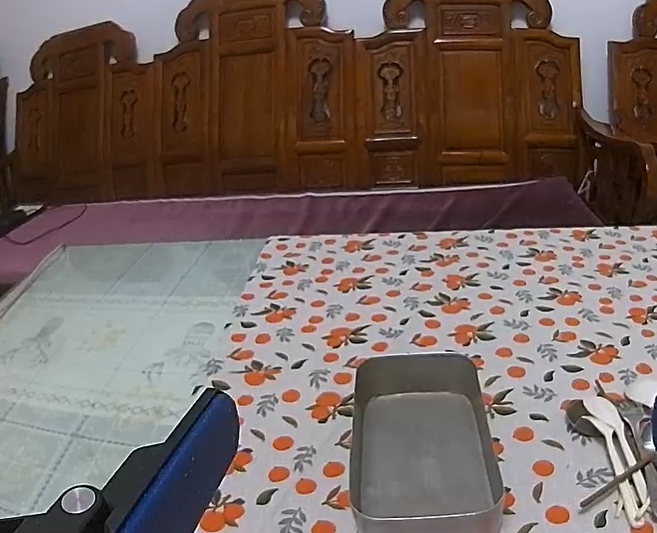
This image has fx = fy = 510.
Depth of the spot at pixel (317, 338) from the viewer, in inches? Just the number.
26.5
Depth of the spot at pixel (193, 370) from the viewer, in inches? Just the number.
25.3
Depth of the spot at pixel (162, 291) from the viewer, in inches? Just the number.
33.2
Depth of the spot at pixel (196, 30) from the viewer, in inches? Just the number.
61.8
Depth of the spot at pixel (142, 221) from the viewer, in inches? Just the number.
59.6
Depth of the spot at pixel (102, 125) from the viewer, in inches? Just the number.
67.2
